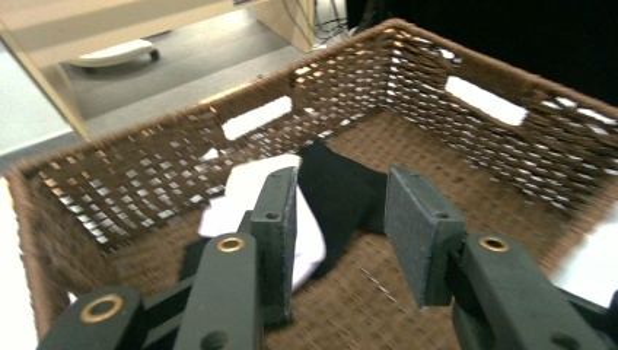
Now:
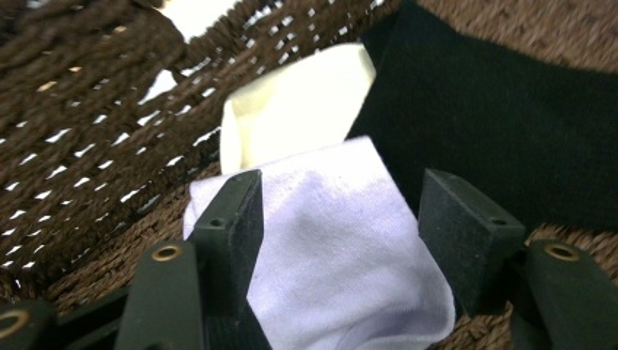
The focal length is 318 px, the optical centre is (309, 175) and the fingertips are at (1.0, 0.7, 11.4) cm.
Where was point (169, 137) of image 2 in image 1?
[202, 180]
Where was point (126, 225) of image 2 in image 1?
[155, 229]
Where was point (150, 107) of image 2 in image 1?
[203, 161]
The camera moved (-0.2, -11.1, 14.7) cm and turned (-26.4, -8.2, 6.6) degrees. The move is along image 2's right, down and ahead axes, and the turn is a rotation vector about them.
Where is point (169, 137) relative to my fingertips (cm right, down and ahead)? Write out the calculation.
Same point in image 1: (202, 180)
Lens distortion: small
Corrected for the turn = (202, 180) rotated by (26.4, 8.2, -6.6) degrees = (236, 37)
Shift in y = 37 - 137 = -100 px
Pixels from centre = 37 - 175 = -138 px
Depth = (focal length * move down - pixels from centre * move ahead) / shift = (318 * (-11.1) - (-138) * 14.7) / (-100) = (-3529.8 - (-2028.6)) / (-100) = -1501.2 / (-100) = 15.0 cm
Right of the camera = (x - centre x) * depth / focal length = (169 - 309) * 15.0 / 318 = -6.6 cm
Down from the camera = (y - centre y) * depth / focal length = (137 - 175) * 15.0 / 318 = -1.8 cm
From the fingertips = (right, down, depth) - fingertips = (-6.6, -1.8, 15.0) - (1.0, 0.7, 11.4) = (-7.6, -2.5, 3.6) cm
Would closing now pinch that exact spot? no
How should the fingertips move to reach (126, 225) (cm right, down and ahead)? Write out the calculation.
Same point in image 1: (155, 229)
Lens distortion: small
Corrected for the turn = (155, 229) rotated by (26.4, 8.2, -6.6) degrees = (205, 95)
Shift in y = 95 - 225 = -130 px
Pixels from centre = 95 - 175 = -80 px
Depth = (focal length * move down - pixels from centre * move ahead) / shift = (318 * (-11.1) - (-80) * 14.7) / (-130) = (-3529.8 - (-1176)) / (-130) = -2353.8 / (-130) = 18.1 cm
Right of the camera: about -10.6 cm
Down from the camera: about 2.9 cm
From the fingertips = (right, down, depth) - fingertips = (-10.6, 2.9, 18.1) - (1.0, 0.7, 11.4) = (-11.6, 2.2, 6.7) cm
Would closing now pinch that exact spot? no
